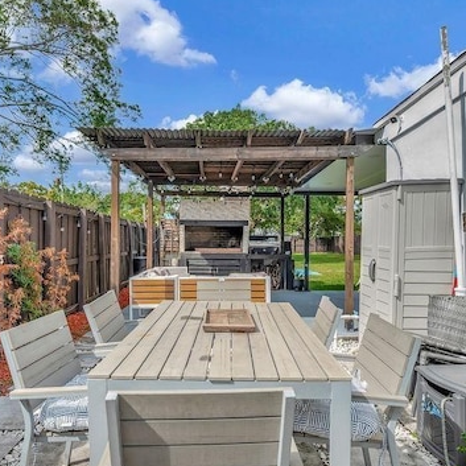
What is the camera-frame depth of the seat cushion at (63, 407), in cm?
223.4
